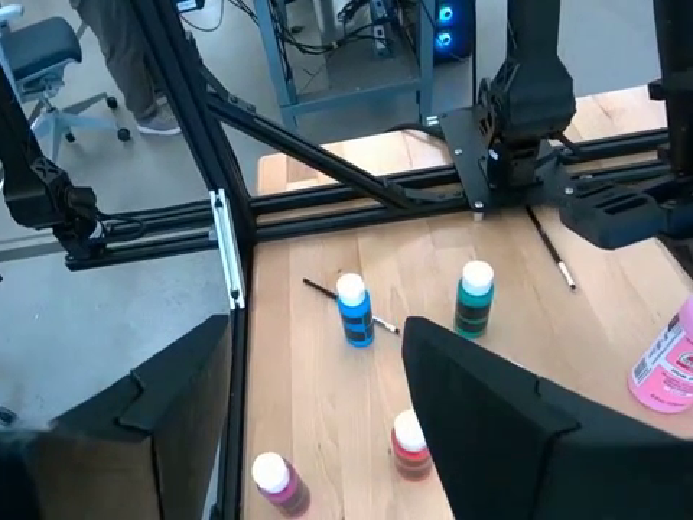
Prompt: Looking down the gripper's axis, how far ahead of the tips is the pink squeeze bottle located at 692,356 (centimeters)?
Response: 20.3 cm

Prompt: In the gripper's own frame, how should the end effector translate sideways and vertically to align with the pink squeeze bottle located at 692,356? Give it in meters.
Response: 0.298 m right and 0.135 m down

